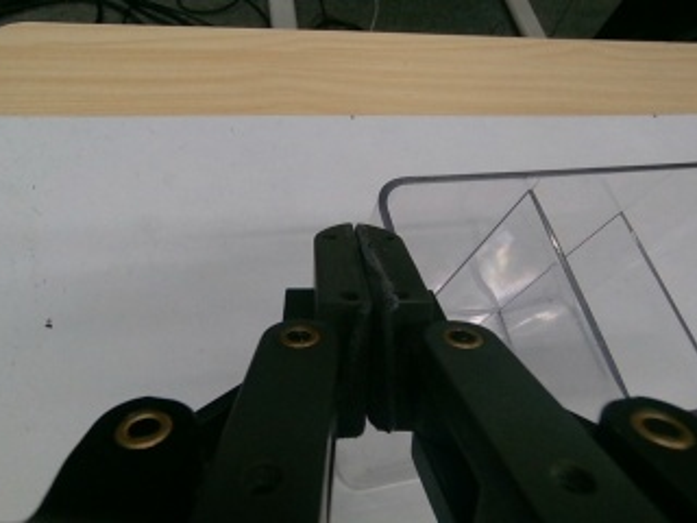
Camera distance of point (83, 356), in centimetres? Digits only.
17.4

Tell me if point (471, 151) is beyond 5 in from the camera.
Yep.

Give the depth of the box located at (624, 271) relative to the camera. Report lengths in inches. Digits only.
9.6

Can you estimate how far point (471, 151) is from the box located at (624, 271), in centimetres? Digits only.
9.8

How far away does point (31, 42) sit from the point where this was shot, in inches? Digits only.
10.4

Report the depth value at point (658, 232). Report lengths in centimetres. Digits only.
26.1

